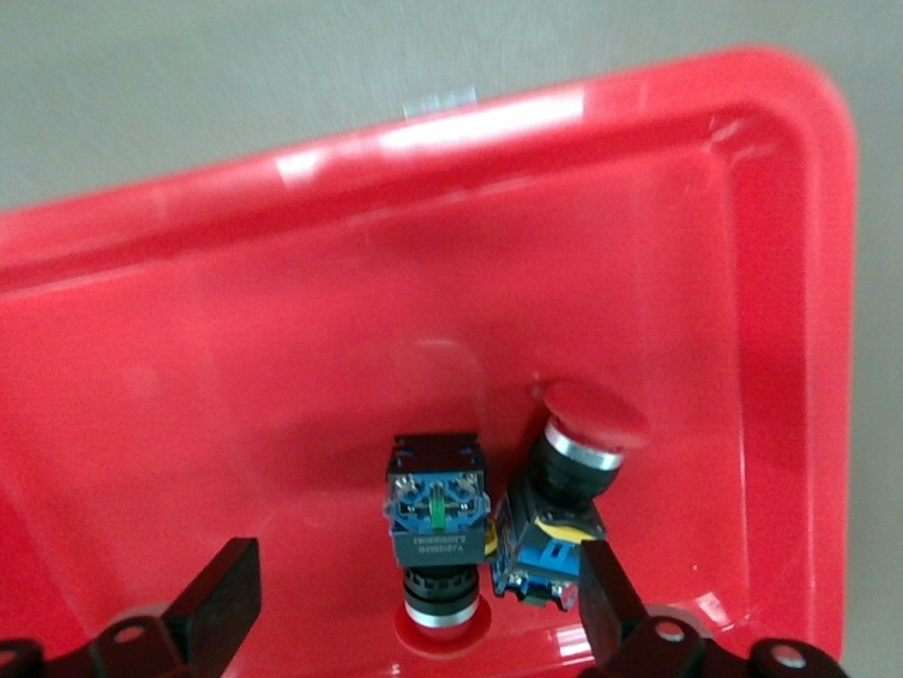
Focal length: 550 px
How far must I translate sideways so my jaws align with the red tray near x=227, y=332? 7 cm left
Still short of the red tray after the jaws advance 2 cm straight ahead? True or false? True
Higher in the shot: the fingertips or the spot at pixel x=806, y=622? The fingertips
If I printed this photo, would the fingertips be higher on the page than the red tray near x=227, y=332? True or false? False
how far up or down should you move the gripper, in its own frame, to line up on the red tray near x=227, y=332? 6 cm up
